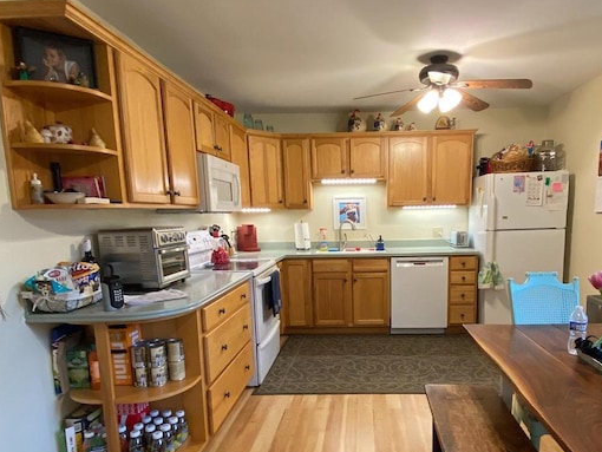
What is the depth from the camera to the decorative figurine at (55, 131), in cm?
171.3
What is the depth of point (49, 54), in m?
1.69
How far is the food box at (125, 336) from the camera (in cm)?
186.7
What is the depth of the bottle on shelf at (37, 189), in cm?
167.6
